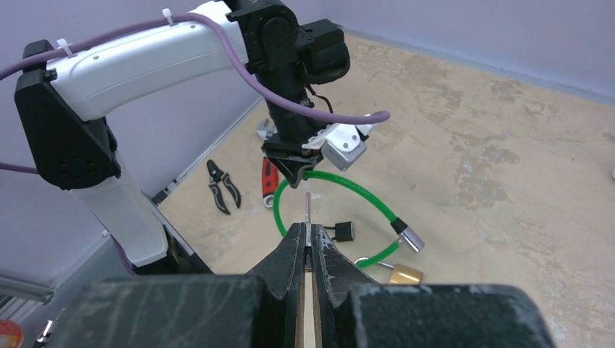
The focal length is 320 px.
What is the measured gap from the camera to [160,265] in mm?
519

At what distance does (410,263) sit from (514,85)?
44.1 centimetres

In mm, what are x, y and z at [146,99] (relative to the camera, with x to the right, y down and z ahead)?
(-375, -177, 704)

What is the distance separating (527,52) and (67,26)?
882mm

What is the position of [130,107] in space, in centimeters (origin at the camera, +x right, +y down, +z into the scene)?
(-40.2, -15.5, 68.6)

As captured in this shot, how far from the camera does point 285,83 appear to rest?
38.3 centimetres

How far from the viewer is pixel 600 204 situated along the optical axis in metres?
0.491

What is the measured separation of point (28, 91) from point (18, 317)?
72.1 cm

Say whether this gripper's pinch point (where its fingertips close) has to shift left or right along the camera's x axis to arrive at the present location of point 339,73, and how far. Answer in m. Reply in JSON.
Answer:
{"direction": "right", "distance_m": 0.037}

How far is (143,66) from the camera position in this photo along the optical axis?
304 millimetres

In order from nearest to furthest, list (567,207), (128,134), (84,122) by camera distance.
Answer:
1. (84,122)
2. (567,207)
3. (128,134)

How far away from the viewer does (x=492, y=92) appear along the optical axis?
65.9 cm

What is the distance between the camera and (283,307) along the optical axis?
1.64 inches

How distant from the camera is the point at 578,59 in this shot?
1.919 feet

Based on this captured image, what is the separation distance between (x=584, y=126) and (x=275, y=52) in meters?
0.580

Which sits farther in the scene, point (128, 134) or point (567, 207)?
point (128, 134)

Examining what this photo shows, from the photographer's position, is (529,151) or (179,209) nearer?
(529,151)

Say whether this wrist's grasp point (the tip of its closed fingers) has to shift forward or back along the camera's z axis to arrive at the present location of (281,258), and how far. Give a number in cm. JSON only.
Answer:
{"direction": "back", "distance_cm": 5.2}

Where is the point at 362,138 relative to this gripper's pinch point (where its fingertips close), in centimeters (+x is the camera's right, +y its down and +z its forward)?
(6.4, -7.6, 24.6)

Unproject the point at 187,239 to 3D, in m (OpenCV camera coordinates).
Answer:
(-0.276, 0.134, 0.689)

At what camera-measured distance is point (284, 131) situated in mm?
422

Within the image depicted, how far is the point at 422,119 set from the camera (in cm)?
67.5

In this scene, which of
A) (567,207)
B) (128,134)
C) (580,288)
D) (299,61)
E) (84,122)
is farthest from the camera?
(128,134)

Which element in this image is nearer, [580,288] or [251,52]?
[251,52]

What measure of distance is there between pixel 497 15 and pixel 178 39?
62.7 cm

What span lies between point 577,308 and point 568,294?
0.019 m

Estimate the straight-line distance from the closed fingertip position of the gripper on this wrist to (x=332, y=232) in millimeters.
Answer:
458
